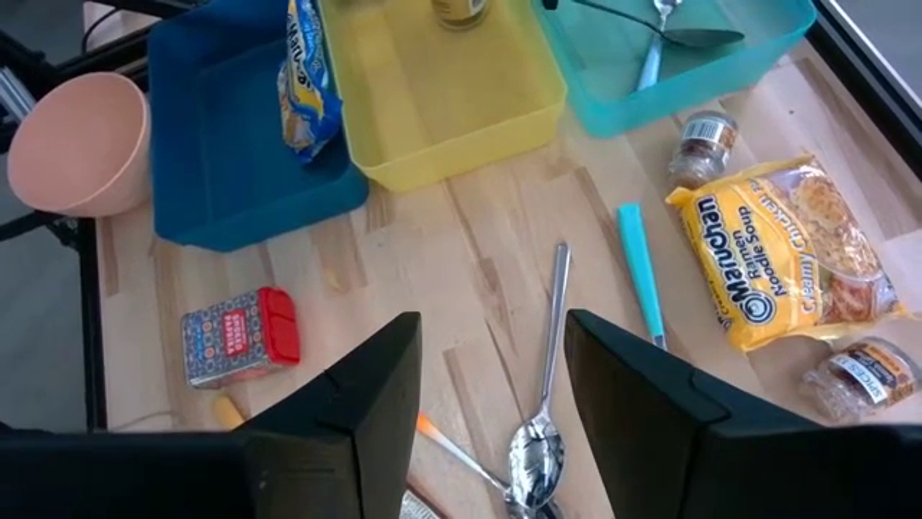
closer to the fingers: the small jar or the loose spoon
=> the loose spoon
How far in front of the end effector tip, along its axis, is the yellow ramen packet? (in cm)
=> ~20.8 cm
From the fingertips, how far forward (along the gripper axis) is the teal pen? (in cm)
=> ~24.8 cm
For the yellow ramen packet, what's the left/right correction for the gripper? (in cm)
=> right: 21.9 cm
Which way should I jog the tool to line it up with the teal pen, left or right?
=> right
